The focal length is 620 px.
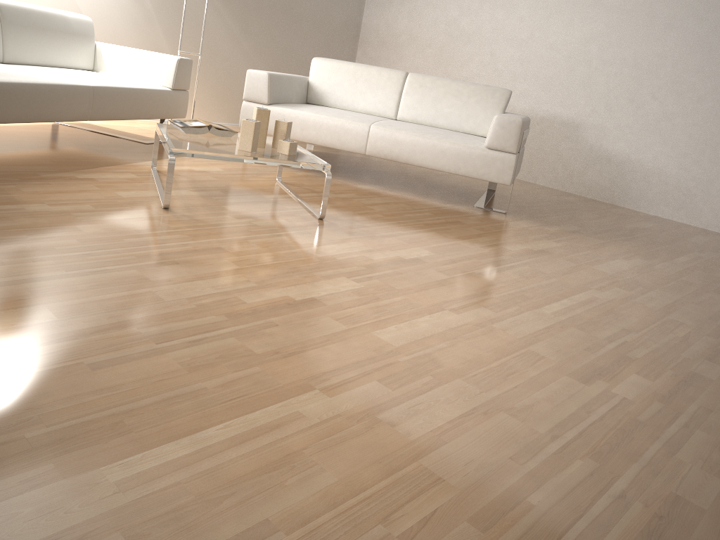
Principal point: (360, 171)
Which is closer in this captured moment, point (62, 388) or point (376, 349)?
point (62, 388)

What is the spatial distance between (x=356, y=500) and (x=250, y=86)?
127 inches

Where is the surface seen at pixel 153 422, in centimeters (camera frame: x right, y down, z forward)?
(-37, 45, 111)

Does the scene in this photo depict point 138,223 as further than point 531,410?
Yes

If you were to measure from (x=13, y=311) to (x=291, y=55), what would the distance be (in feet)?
15.9

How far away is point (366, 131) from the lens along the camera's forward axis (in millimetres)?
3748

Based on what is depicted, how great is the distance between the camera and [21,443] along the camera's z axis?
0.99 m

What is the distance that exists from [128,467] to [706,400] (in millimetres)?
1410

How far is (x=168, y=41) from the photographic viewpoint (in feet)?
16.7

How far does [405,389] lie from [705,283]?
2072mm

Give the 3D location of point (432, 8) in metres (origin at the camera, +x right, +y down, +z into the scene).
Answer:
(0.71, -1.60, 6.04)

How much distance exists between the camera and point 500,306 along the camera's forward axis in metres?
2.03

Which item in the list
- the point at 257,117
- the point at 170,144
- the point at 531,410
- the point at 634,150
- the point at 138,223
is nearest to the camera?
the point at 531,410

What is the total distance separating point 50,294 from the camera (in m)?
1.55

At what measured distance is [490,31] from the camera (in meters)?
5.60

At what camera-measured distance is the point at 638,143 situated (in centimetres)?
474

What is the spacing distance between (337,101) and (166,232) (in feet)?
7.84

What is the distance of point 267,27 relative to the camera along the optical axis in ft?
18.9

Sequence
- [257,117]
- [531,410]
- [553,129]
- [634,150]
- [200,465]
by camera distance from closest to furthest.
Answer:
[200,465], [531,410], [257,117], [634,150], [553,129]

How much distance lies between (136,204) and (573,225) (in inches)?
98.3

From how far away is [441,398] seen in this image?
1.37 meters

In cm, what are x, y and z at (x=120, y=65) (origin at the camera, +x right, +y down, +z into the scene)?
(-153, -68, 395)

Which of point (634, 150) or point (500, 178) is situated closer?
point (500, 178)
